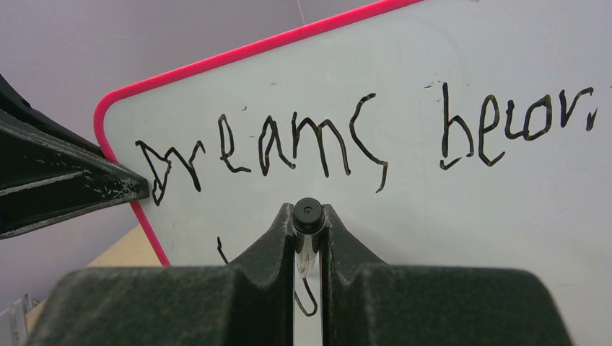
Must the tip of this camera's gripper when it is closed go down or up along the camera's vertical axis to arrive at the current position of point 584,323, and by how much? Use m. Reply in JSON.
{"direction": "down", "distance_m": 0.071}

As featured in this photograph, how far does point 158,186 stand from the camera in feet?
0.656

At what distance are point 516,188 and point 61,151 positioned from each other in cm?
25.6

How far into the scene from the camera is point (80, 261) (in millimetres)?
537

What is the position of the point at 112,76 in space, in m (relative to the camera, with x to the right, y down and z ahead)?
(-0.320, -0.163, 0.497)

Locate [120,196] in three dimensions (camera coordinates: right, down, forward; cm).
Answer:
(-11.8, 1.2, 19.1)

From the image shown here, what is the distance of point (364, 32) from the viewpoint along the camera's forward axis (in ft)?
0.520

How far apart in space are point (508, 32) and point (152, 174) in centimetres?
21.4

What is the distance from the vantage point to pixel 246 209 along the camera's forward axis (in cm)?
19.9

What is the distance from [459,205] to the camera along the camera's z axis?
7.28 inches

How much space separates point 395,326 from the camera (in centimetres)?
3.2

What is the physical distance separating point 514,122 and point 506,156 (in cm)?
1.9

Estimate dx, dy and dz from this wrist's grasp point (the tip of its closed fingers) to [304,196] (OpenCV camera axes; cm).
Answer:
(-0.2, -1.5, 4.4)

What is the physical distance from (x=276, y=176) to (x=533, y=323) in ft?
0.541

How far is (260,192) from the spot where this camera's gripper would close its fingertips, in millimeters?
57

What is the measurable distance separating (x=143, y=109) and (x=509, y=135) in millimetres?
208

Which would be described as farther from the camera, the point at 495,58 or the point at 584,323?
the point at 584,323

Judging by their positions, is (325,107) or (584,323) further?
(584,323)

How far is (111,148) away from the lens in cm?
19.4

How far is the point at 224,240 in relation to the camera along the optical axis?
20.9 centimetres

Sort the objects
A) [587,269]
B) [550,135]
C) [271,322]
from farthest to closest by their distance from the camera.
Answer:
[587,269], [550,135], [271,322]

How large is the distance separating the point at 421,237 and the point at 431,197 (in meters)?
0.028

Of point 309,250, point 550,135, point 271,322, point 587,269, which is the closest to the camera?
point 271,322

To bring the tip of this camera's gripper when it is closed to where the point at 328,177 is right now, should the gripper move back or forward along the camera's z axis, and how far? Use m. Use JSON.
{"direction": "forward", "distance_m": 0.039}

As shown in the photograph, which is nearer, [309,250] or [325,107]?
[309,250]

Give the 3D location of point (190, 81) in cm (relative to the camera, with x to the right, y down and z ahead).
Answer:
(-6.8, -5.4, 17.5)

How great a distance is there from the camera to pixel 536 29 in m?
0.151
